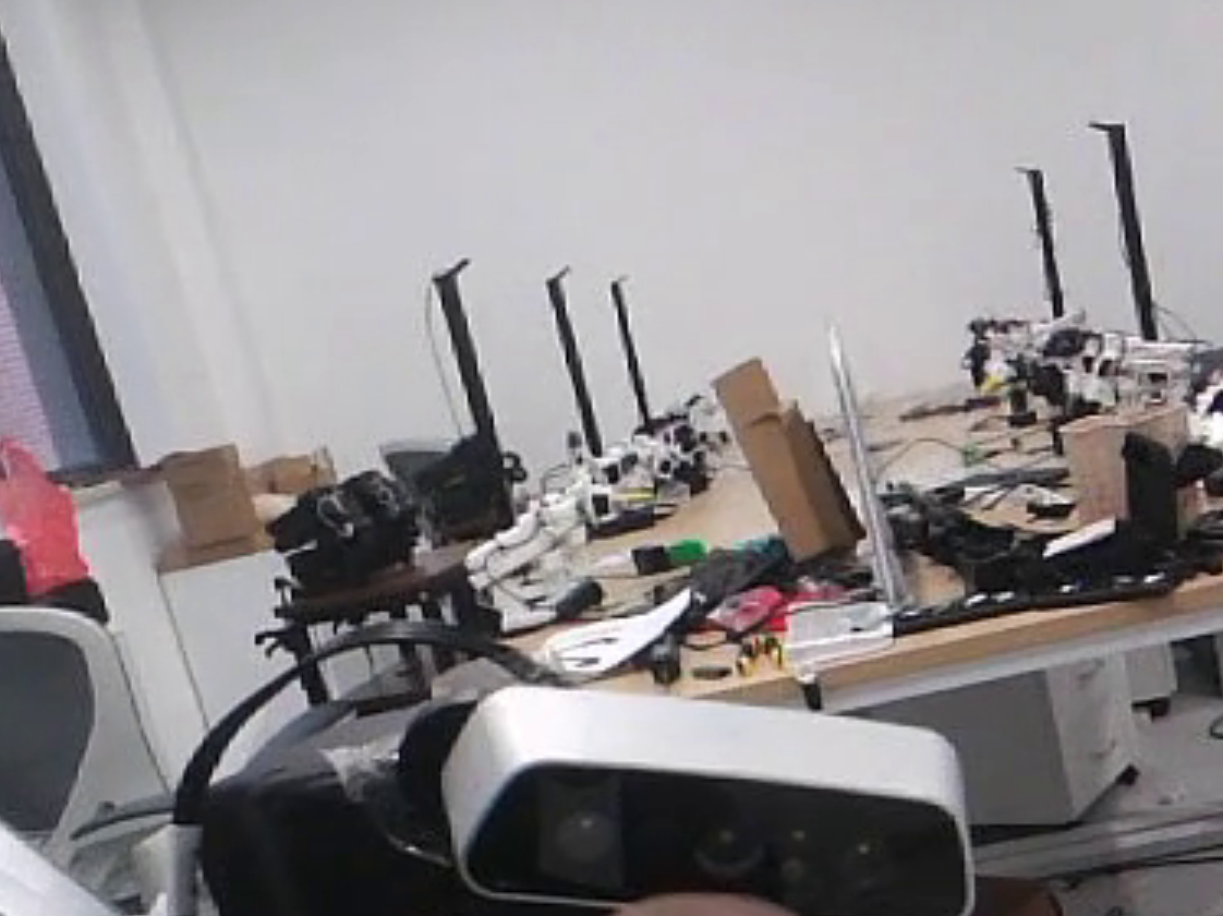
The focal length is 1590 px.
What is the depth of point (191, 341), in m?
4.860
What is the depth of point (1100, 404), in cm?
297.0
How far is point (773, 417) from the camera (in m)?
2.189
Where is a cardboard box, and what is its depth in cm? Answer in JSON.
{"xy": [210, 489], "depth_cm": 463.6}
